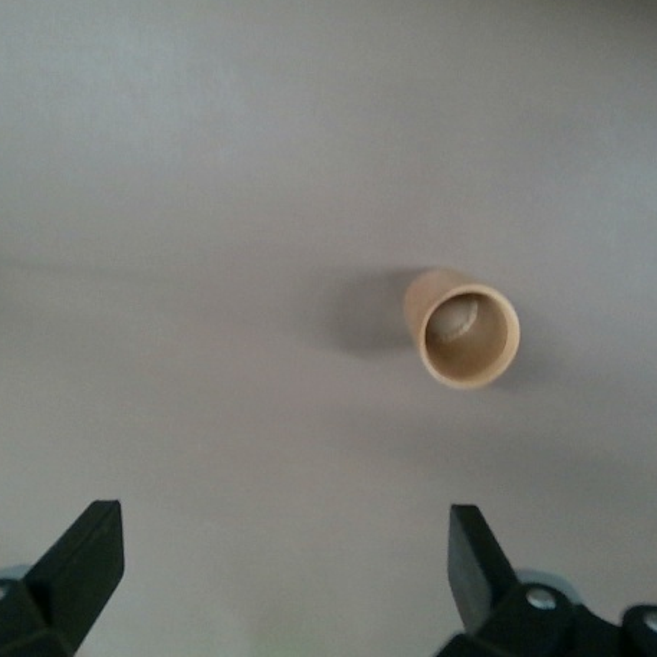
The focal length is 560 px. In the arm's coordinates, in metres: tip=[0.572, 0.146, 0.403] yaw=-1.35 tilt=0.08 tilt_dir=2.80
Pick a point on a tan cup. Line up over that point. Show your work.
Tan cup: pixel (463, 325)
Where the gripper would land: (330, 300)
Error right in the picture ~ 0.136 m
Error up in the picture ~ -0.026 m
Picture right, in the arm's axes = (cos(yaw), sin(yaw)) = (cos(-1.35), sin(-1.35)) = (0.219, -0.976)
Picture up, in the arm's axes = (-sin(yaw), cos(yaw)) = (0.976, 0.219)
Move = error right * picture right + error up * picture up = 0.136 * (0.219, -0.976) + (-0.026) * (0.976, 0.219) = (0.004, -0.138) m
Target = tip + move = (0.572, 0.146) + (0.004, -0.138) = (0.576, 0.008) m
Length of the move = sqrt(0.004**2 + (-0.138)**2) = 0.138 m
Lined up already (within 0.02 m)? 0.138 >= 0.02, so no
